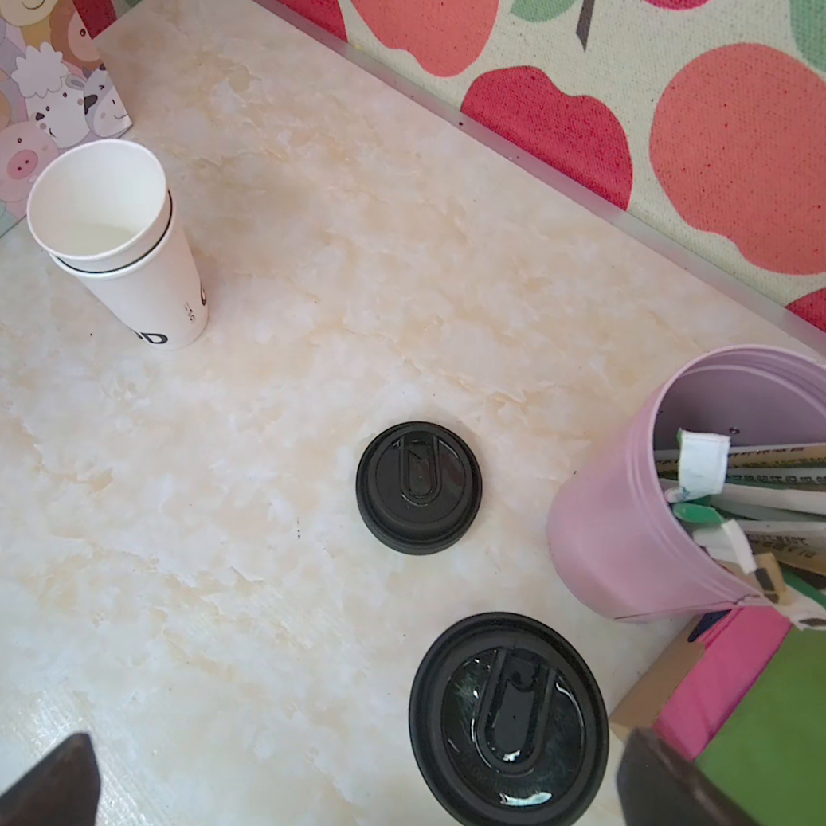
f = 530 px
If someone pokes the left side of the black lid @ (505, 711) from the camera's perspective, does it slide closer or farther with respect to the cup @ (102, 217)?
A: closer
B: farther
B
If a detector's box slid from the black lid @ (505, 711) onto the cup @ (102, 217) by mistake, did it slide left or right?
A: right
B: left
B
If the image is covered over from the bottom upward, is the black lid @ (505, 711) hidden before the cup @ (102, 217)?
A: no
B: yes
B
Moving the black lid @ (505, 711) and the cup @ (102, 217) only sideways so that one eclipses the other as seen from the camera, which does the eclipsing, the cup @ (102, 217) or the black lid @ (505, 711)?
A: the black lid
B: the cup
A
